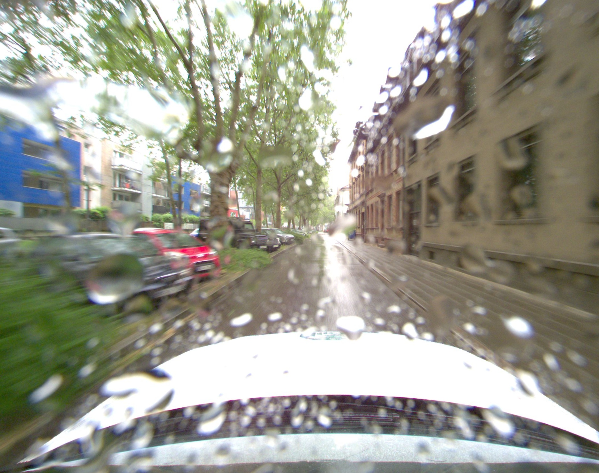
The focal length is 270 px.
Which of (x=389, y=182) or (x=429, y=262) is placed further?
(x=389, y=182)

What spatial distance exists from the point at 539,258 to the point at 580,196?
54.6 inches

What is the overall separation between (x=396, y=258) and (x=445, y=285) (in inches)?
237

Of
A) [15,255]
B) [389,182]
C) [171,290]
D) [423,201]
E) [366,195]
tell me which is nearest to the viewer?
[15,255]

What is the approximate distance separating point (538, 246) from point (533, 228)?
15.1 inches

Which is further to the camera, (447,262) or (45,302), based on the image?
(447,262)

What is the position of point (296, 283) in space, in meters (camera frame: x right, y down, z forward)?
(-0.04, 1.34, 8.00)

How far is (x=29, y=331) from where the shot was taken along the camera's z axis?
2687 millimetres

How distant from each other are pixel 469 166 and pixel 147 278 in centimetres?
897

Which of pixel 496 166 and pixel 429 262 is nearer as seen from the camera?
pixel 496 166

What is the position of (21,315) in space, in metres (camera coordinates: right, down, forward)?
(-2.71, 0.76, 2.93)

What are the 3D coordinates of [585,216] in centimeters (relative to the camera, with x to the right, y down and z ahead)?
(482, -34, 427)

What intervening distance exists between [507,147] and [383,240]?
46.7ft

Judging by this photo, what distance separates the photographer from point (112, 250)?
6600 mm

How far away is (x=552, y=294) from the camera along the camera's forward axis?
495cm

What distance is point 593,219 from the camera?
403 centimetres

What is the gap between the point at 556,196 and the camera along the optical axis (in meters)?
4.79

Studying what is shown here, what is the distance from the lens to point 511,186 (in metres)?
6.27

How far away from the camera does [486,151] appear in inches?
275

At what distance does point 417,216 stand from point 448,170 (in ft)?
13.4

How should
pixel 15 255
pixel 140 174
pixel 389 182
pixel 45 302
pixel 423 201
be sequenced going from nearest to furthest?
pixel 45 302
pixel 15 255
pixel 423 201
pixel 389 182
pixel 140 174

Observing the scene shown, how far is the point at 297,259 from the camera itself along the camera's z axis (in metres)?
14.1

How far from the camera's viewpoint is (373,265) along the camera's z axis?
10813 millimetres
